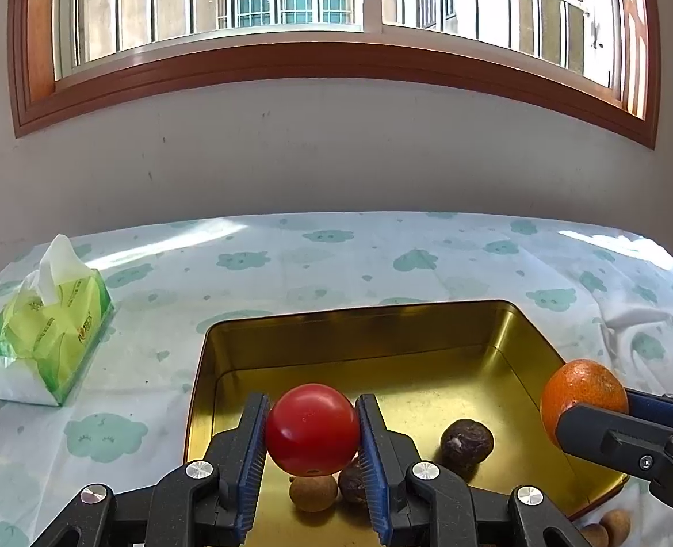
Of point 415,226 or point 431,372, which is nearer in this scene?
point 431,372

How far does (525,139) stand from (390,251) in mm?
450

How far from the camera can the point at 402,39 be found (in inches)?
23.71

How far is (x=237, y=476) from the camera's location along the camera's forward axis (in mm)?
71

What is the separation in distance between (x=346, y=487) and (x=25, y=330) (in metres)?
0.27

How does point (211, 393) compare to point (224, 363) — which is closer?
point (211, 393)

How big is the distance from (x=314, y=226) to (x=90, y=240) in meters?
0.36

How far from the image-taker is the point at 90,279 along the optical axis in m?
0.27

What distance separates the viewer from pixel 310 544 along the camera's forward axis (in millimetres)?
145

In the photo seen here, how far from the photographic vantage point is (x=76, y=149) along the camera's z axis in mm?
541

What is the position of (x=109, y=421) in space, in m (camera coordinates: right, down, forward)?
(-0.164, 0.104, 0.201)

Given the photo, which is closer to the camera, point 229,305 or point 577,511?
point 577,511

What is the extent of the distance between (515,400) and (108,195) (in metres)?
0.75

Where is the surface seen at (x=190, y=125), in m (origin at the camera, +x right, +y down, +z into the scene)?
(-0.257, -0.275, 0.565)

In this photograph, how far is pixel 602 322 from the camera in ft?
0.96

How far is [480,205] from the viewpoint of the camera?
684 mm

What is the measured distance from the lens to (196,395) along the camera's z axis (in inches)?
6.99

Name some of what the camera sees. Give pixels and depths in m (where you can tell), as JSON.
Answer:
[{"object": "gold tin", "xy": [366, 335], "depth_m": 0.261}, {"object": "green tissue pack", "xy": [46, 344], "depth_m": 0.201}, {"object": "table", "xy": [20, 473]}, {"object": "tan round fruit", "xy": [314, 492], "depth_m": 0.156}, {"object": "dark wrinkled fruit", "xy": [467, 442], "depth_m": 0.181}, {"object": "red tomato", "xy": [312, 429], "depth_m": 0.096}]
